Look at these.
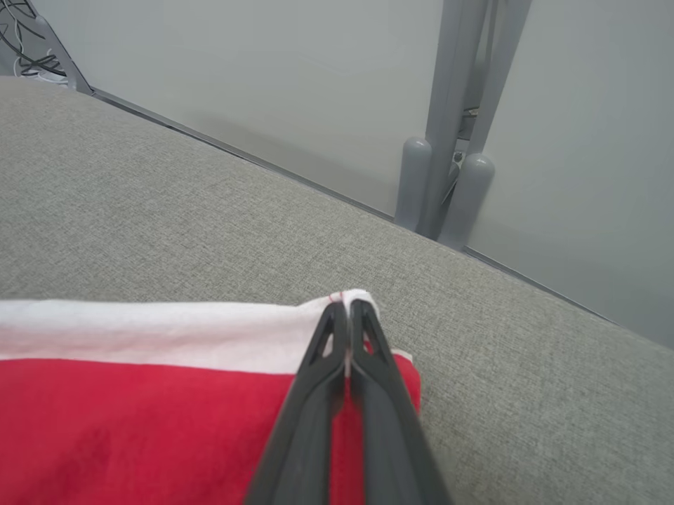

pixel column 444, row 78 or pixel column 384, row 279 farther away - pixel column 444, row 78
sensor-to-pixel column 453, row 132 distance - 39.3 cm
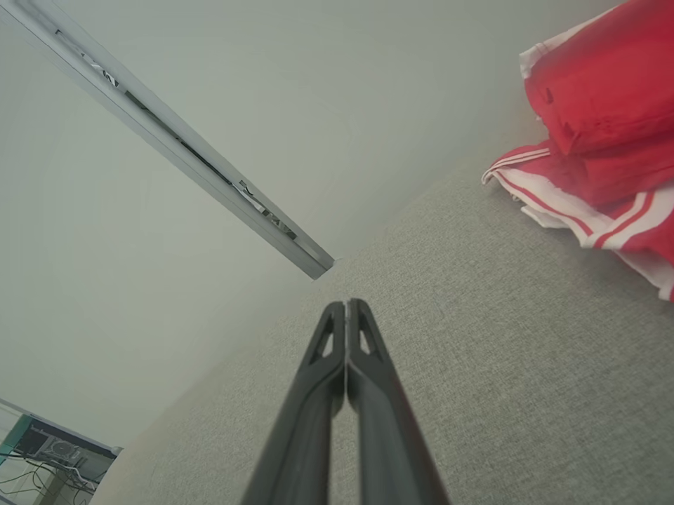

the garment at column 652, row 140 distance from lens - 18.3 cm
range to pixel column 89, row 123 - 63.7 cm
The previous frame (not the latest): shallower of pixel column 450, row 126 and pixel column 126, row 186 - pixel column 126, row 186
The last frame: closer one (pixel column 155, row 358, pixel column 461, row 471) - pixel column 461, row 471
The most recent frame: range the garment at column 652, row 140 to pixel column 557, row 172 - 6.0 cm
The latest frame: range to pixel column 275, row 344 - 42.0 cm
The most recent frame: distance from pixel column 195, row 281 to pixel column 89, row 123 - 34.8 cm
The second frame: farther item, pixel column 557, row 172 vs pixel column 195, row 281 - pixel column 195, row 281
